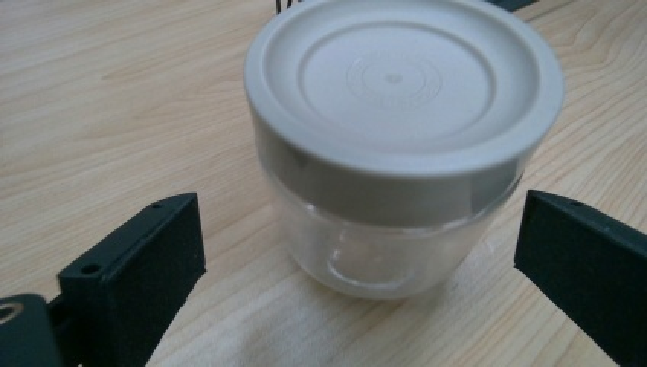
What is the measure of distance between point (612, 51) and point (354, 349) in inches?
10.58

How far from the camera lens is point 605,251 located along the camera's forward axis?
6.7 centimetres

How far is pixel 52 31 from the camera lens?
0.868 feet

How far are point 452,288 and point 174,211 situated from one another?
0.122 m

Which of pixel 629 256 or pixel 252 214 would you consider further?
pixel 252 214

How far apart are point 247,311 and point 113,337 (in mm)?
87

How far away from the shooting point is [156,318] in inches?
2.70

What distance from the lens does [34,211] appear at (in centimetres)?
16.5

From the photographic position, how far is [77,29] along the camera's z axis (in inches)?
10.48

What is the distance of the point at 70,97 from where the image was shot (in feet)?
0.710

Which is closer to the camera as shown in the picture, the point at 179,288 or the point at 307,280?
the point at 179,288

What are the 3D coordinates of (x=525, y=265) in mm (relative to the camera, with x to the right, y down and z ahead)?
(54, 22, 88)

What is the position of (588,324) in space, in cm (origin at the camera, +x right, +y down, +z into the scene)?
(5.8, 3.1, 7.2)

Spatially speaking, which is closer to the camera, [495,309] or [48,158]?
[495,309]

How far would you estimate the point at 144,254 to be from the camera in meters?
0.065

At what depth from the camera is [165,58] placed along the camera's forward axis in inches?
9.41

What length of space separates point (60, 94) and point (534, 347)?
0.301 m

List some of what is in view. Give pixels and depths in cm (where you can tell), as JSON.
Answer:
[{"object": "flat grey screw lid", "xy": [397, 146]}, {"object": "light wooden table", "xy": [115, 100], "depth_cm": 21.3}]
